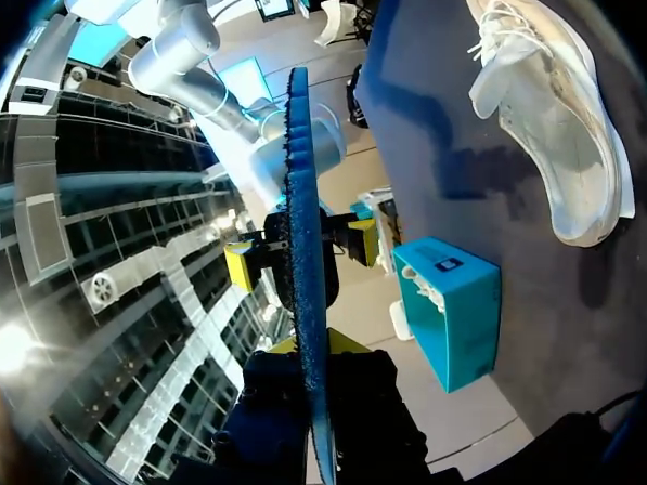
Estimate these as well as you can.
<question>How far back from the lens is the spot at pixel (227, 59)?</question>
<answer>Looks like 61.5 inches.</answer>
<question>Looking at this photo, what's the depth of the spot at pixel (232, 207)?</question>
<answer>Depth: 279.7 inches.</answer>
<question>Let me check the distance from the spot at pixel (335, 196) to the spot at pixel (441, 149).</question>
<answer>77.6 inches or so.</answer>
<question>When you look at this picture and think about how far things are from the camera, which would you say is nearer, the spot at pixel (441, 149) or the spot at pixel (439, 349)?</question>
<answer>The spot at pixel (441, 149), it seems.</answer>
